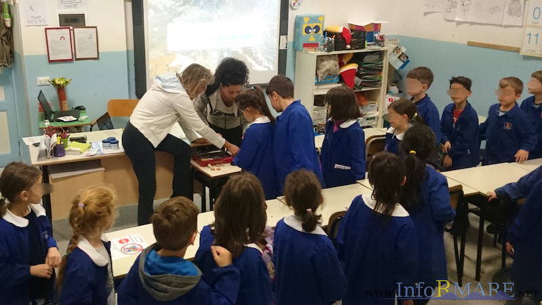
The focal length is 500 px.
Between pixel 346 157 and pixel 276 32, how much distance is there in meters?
3.07

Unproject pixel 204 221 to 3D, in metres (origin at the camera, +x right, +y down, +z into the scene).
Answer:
(-0.37, 0.39, 2.80)

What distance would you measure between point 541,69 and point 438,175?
3189mm

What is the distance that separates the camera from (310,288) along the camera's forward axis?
214 centimetres

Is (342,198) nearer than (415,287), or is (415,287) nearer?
(415,287)

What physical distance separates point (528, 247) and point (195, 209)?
2008 millimetres

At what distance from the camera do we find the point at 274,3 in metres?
5.91

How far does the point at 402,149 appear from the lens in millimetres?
2613

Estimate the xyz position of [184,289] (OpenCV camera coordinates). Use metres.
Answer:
(-0.28, 0.44, 1.61)

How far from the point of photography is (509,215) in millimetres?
3424

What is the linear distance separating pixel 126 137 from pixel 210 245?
1976 millimetres

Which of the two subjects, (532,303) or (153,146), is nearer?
(532,303)

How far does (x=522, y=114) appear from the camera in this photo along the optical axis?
392 centimetres

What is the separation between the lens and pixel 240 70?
3.67m

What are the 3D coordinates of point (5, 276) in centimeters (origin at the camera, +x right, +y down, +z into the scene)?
(-111, 52, 209)

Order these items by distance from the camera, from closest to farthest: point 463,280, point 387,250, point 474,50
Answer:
1. point 387,250
2. point 463,280
3. point 474,50

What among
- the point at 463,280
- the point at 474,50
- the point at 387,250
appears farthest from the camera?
the point at 474,50

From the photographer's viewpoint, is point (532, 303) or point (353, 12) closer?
point (532, 303)

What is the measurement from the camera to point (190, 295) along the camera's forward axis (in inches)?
64.9

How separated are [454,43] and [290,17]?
199 cm

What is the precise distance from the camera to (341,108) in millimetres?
3227

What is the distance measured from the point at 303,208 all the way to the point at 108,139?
2264mm

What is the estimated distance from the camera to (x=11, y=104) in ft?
17.5
